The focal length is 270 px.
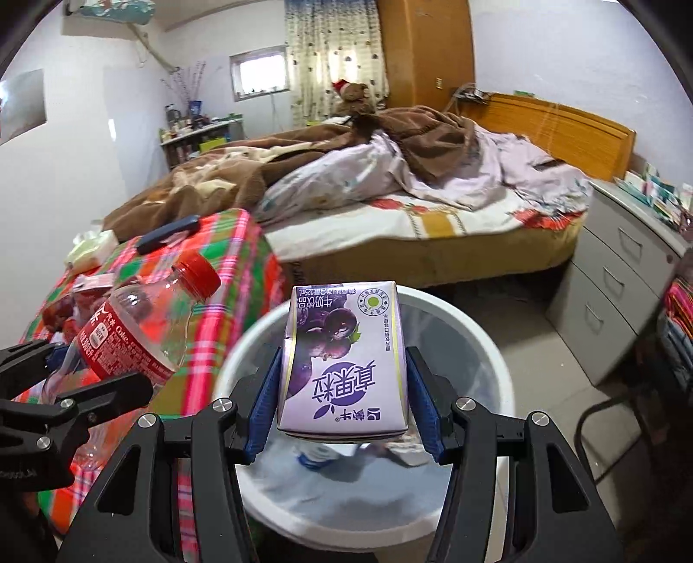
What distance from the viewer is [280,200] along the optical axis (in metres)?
0.636

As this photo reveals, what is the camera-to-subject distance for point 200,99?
1.892 metres

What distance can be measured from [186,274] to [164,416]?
0.144m

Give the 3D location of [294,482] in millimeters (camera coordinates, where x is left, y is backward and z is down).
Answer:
(39, -185, 170)

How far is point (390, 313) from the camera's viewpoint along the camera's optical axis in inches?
4.42

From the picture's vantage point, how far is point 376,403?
0.089 m

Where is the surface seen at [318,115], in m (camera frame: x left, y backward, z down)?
(0.206, -2.191, -1.661)

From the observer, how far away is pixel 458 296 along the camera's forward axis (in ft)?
3.094

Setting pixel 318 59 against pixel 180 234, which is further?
pixel 318 59

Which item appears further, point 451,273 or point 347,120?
point 347,120

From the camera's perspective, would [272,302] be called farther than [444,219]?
No

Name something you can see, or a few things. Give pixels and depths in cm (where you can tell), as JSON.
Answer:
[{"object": "grey drawer cabinet", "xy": [615, 295]}, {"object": "round white plastic bin", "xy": [490, 347], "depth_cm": 19.9}, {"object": "purple milk carton", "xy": [344, 368], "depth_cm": 10.0}]

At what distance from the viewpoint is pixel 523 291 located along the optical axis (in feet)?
3.043

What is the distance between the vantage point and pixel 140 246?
15.82 inches

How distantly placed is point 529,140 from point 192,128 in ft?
8.554

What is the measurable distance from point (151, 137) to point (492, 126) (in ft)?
8.729

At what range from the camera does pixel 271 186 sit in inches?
25.18
